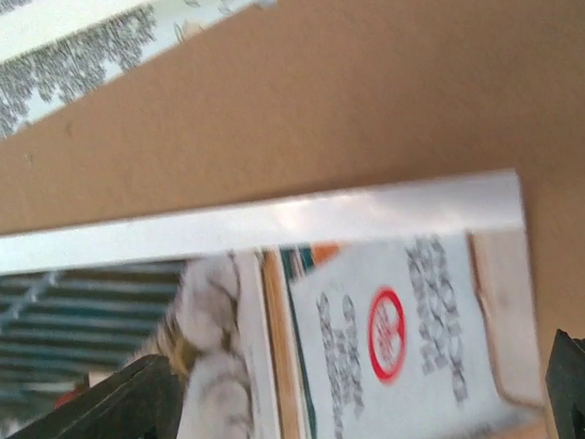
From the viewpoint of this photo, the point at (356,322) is 6 inches away.
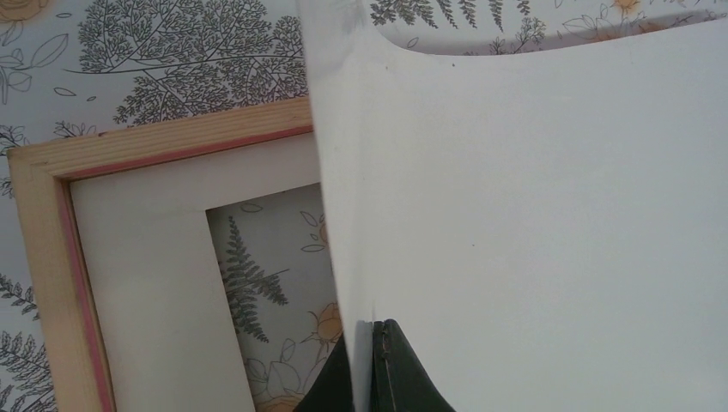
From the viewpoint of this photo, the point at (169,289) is 7 inches away.
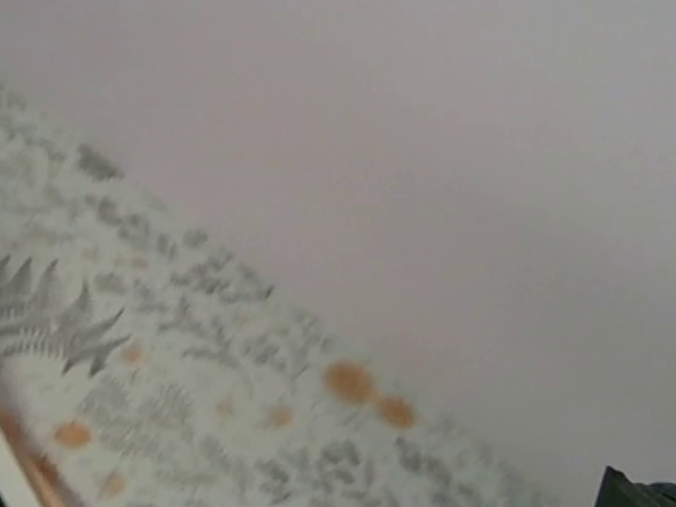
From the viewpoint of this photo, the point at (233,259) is 27 inches away.
